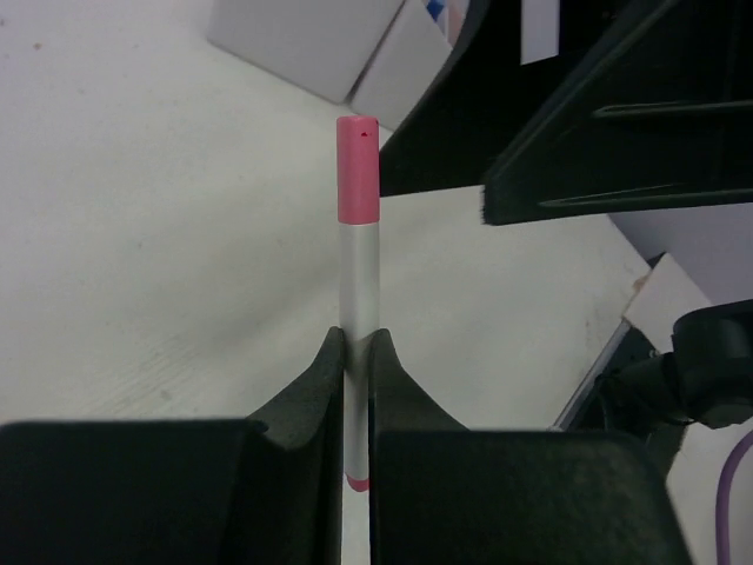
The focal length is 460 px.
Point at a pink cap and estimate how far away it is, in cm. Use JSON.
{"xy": [357, 130], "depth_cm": 12.6}
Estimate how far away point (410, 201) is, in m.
0.462
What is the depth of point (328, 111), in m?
0.469
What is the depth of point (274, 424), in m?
0.078
